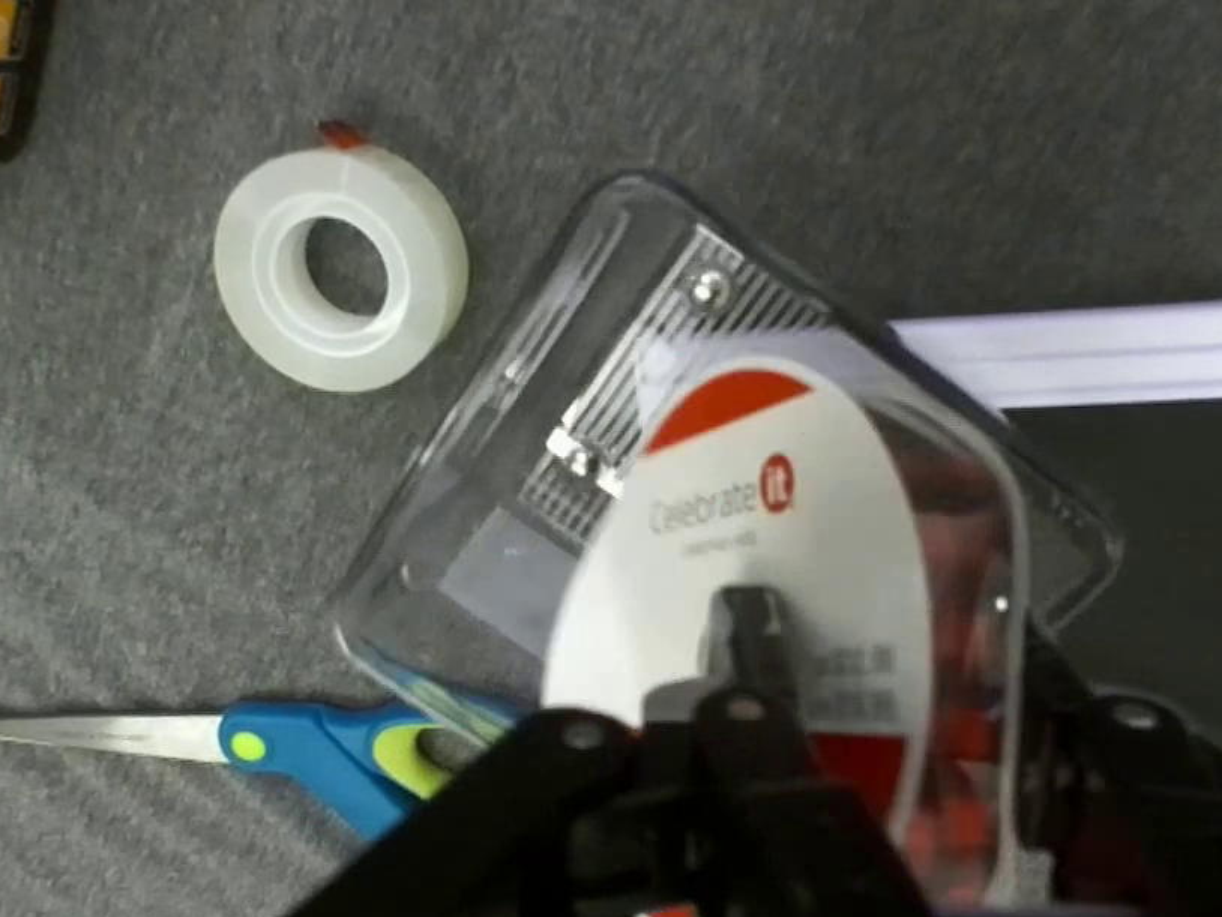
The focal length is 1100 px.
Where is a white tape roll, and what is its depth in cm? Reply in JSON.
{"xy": [341, 350], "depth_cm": 26.2}
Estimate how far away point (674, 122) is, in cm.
25.3
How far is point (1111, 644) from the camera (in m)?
0.295
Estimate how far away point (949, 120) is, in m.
0.249
